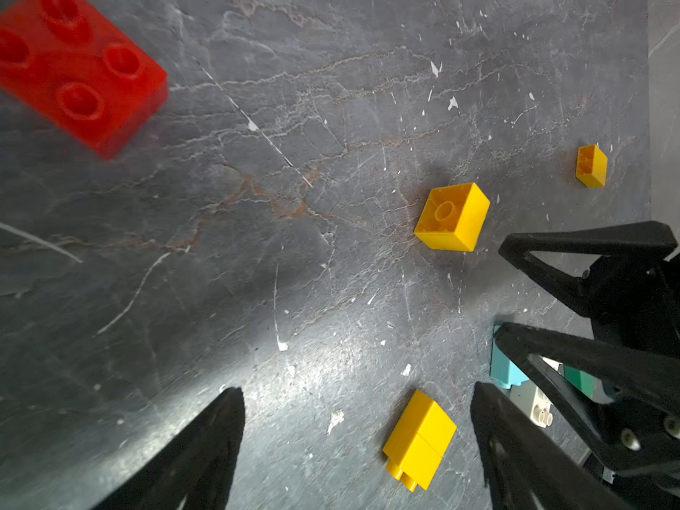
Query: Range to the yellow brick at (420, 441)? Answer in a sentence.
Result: The image puts the yellow brick at (420, 441) at a depth of 6 inches.
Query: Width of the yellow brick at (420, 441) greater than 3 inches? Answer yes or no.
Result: no
